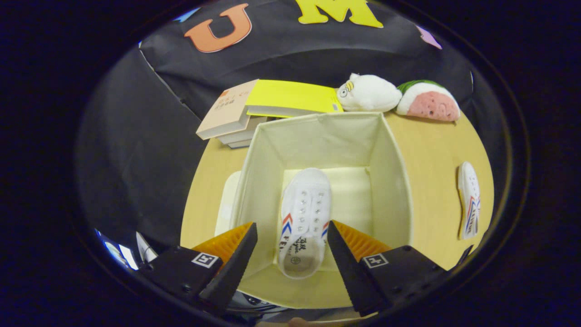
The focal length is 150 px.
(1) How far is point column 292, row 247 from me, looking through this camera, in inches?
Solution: 8.0 inches.
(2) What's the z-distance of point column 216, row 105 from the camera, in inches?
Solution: 15.3 inches.
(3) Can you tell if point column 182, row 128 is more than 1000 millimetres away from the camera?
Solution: No.
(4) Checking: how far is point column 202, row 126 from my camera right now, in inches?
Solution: 13.3 inches.
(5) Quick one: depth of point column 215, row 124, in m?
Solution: 0.321 metres.
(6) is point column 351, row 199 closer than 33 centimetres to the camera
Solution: Yes.
